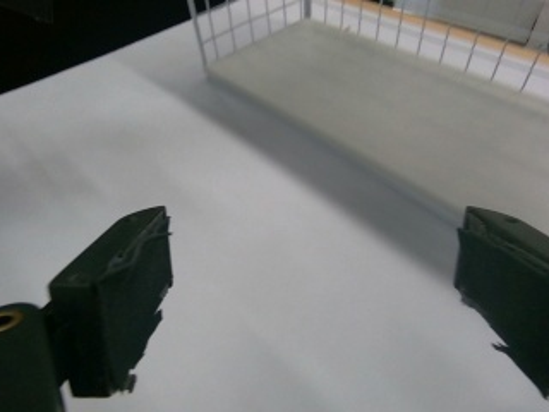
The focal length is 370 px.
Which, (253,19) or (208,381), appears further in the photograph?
(253,19)

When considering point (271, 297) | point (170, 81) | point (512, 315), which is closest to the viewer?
point (512, 315)

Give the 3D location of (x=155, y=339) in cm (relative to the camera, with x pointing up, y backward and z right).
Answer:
(-7.7, -21.7, -6.9)

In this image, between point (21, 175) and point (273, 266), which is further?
point (21, 175)

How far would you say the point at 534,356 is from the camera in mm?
71

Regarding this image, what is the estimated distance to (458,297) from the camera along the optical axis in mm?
214

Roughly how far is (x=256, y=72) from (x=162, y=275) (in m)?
0.32

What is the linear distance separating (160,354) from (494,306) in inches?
7.22

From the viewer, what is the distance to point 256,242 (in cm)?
25.4

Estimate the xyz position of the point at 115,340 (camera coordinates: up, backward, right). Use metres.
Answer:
(-0.025, -0.069, -0.029)

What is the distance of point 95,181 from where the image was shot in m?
0.31

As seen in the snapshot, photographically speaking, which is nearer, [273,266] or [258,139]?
[273,266]

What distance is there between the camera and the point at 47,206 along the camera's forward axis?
0.972ft

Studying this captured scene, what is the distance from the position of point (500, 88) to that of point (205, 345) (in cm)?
31.7

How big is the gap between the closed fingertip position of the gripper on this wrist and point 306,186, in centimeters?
17.3

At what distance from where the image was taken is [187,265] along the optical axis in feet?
0.81

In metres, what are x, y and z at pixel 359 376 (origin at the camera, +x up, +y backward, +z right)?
(-0.089, -0.193, 0.044)

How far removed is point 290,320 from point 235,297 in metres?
0.04

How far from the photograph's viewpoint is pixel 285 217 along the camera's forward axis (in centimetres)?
26.7

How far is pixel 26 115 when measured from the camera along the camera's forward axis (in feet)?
1.27

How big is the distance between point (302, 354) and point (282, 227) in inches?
3.48

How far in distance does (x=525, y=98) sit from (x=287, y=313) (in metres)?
0.27

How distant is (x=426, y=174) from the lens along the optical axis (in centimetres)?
26.0

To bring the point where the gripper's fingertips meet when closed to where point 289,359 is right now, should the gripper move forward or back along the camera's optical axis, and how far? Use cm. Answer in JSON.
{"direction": "forward", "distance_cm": 8.9}

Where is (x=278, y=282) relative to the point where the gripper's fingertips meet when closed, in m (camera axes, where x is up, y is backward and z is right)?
(-0.041, -0.121, -0.008)

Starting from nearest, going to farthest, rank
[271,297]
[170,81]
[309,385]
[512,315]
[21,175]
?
[512,315], [309,385], [271,297], [21,175], [170,81]

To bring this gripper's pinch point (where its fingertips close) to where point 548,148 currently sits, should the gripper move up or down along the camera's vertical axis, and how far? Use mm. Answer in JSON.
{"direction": "up", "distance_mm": 48}
